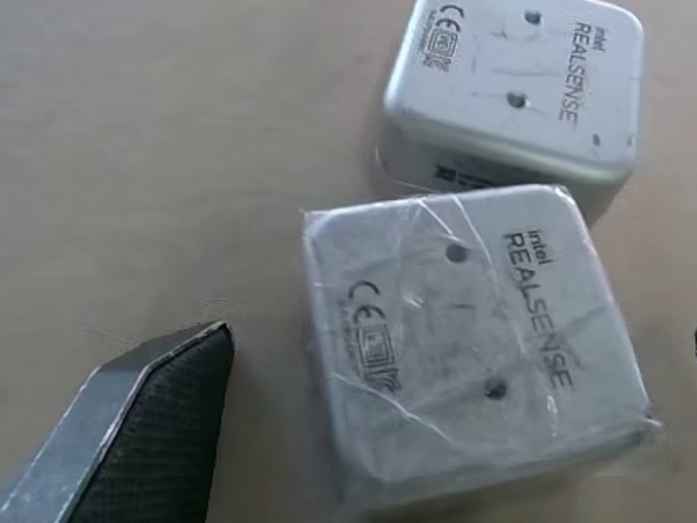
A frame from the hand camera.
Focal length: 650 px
Q: In this picture, how far from the camera is the point at (487, 336) (cm)? A rough figure will do.
A: 9 centimetres
Q: What is the true 3D distance from the point at (590, 396) to the point at (442, 360) (cm)? A rough figure will do.
A: 2 centimetres
Q: Which is closer to where the photo was taken from, the point at (590, 396) or the point at (33, 230)?
A: the point at (590, 396)
Q: Need the closer of the point at (601, 434) and the point at (391, 149) to the camera.
A: the point at (601, 434)
